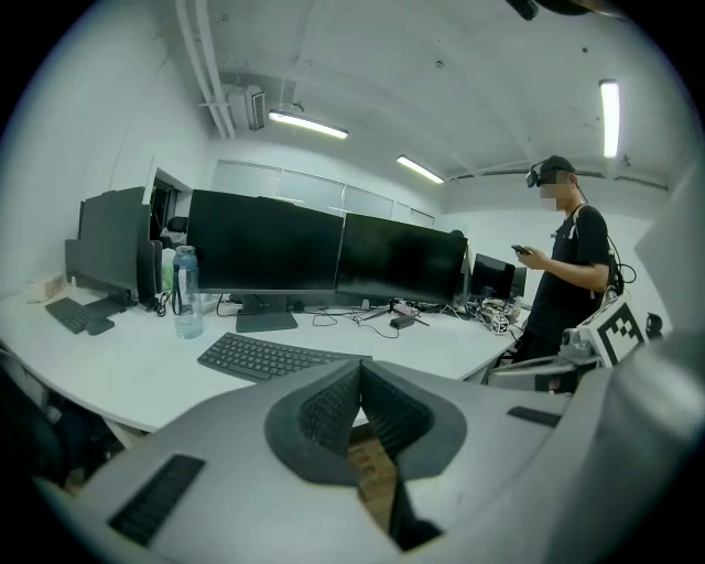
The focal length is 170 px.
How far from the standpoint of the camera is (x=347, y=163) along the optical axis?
287.6cm

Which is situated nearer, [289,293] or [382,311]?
[289,293]

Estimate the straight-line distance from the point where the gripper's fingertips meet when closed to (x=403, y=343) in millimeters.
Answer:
526

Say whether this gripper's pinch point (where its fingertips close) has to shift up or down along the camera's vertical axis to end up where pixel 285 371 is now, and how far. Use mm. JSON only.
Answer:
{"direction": "down", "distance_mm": 147}

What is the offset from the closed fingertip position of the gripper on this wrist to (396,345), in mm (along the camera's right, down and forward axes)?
(133, 173, 446)

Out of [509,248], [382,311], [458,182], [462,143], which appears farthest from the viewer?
[458,182]

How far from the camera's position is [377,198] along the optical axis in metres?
3.296

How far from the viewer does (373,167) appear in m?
3.098

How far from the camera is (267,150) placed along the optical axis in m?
2.264

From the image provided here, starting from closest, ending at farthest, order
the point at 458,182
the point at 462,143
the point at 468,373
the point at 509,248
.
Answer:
the point at 468,373
the point at 462,143
the point at 509,248
the point at 458,182

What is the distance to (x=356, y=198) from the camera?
10.238 feet

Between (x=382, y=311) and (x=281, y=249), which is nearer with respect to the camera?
(x=281, y=249)

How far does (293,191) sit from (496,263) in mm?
3124

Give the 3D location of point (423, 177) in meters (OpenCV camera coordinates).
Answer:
(1.698, -2.597, 3.630)

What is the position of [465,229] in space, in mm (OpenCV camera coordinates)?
(2651, -1247, 3522)

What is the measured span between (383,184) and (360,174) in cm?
56.8

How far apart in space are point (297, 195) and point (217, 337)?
2.916m

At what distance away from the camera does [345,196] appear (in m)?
3.027

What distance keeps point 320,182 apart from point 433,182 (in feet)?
9.814

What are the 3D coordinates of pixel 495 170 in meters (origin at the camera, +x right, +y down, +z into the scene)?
(2.951, -2.356, 2.519)

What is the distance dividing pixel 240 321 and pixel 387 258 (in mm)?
639

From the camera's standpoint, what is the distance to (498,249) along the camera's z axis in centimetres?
285.9

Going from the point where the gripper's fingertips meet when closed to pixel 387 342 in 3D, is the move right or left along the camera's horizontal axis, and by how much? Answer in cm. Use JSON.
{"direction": "right", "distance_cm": 10.4}

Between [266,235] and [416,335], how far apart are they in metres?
0.685

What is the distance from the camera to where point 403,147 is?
9.844 feet

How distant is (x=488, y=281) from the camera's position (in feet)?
4.339

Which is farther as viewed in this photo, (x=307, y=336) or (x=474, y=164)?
(x=474, y=164)
